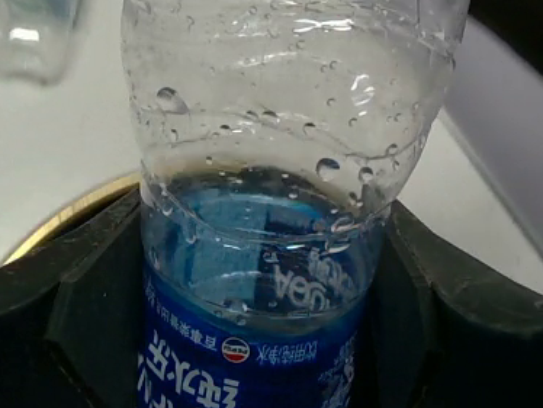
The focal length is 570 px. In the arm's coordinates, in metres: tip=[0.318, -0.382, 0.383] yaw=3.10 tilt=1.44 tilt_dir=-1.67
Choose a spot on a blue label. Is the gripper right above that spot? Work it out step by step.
Blue label: at (260, 217)
Going straight down, the gripper lands at: (100, 381)
Error right in the picture ≈ -0.013 m (measured parallel to the ground, though from here the point appears right of the landing spot)
Error up in the picture ≈ -0.020 m (measured parallel to the ground, though from here the point appears above the landing spot)
Picture right, in the arm's axes = (cos(yaw), sin(yaw)) = (cos(3.10), sin(3.10)) = (-0.999, 0.042)
Picture up, in the arm's axes = (-sin(yaw), cos(yaw)) = (-0.042, -0.999)
Move = error right × picture right + error up × picture up = -0.013 × (-0.999, 0.042) + (-0.020) × (-0.042, -0.999) = (0.014, 0.019) m
Goal = tip + move = (0.318, -0.382) + (0.014, 0.019) = (0.332, -0.363) m
Length of the move = √(0.014² + 0.019²) = 0.024 m
Lined up (within 0.02 m)? 0.024 ≥ 0.02, so no
